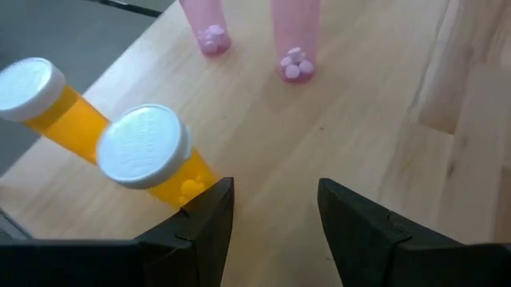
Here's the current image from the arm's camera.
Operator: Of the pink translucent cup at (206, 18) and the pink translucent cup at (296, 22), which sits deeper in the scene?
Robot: the pink translucent cup at (206, 18)
